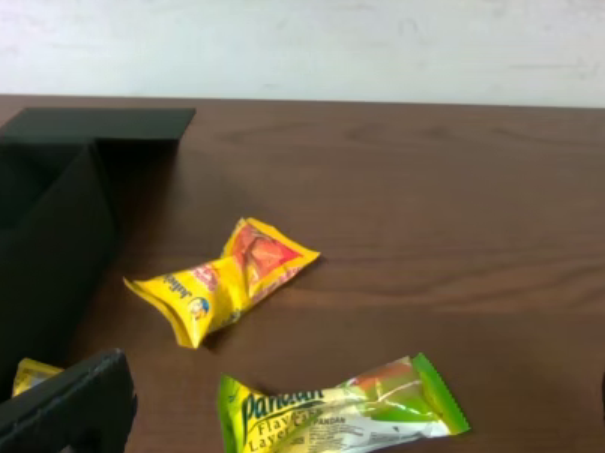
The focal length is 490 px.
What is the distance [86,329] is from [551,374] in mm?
288

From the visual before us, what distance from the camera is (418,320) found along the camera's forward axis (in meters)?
0.32

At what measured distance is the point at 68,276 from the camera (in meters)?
0.33

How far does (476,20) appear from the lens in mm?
534

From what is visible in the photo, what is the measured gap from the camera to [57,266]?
31.5 cm

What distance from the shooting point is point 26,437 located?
0.246 feet

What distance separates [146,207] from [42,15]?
33.4cm

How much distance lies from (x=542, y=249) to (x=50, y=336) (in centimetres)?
34.1

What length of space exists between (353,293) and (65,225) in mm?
189

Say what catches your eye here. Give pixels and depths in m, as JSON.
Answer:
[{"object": "yellow packet", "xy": [222, 284], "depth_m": 0.311}, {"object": "green packet", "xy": [341, 413], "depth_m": 0.248}]

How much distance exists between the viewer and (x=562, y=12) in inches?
20.32

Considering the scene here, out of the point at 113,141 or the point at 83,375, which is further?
the point at 113,141

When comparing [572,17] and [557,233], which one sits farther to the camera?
[572,17]

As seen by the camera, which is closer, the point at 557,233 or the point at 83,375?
the point at 83,375

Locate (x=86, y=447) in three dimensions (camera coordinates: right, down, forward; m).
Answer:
(-0.037, 0.039, 0.091)

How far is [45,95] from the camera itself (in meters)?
0.64

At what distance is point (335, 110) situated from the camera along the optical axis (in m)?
0.58

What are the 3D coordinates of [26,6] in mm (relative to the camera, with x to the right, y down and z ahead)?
(-319, -257, 596)
